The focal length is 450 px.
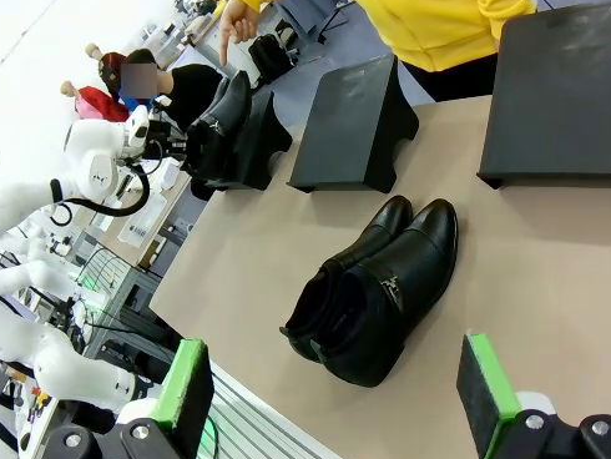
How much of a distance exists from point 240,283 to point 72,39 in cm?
453.8

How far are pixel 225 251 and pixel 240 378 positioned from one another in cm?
36.9

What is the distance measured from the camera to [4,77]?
3.846 m

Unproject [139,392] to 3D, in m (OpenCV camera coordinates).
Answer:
(-0.405, 0.393, 0.997)

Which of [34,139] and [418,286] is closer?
[418,286]

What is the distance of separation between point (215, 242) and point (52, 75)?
4.250 meters

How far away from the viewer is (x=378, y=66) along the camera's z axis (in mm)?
753

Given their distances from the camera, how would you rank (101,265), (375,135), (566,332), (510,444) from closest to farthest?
(510,444) < (566,332) < (375,135) < (101,265)

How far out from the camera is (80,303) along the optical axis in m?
2.068

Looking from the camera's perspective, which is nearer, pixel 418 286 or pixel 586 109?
pixel 586 109

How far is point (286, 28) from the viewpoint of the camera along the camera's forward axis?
4.056 metres

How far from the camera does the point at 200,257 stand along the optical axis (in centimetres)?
112.3

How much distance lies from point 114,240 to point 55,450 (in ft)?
7.798

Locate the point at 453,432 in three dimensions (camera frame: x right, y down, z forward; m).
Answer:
(0.158, 0.220, 0.438)

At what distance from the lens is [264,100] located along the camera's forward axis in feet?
3.556

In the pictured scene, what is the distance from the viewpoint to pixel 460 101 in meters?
0.730

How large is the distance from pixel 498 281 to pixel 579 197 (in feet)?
0.475

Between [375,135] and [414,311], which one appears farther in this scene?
[375,135]

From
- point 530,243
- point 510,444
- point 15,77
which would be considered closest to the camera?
point 510,444

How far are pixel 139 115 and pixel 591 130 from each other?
0.881 meters

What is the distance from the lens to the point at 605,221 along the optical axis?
435mm

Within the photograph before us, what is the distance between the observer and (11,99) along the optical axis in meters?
3.942

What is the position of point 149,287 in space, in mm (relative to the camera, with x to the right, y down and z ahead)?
(-756, 280, 2085)
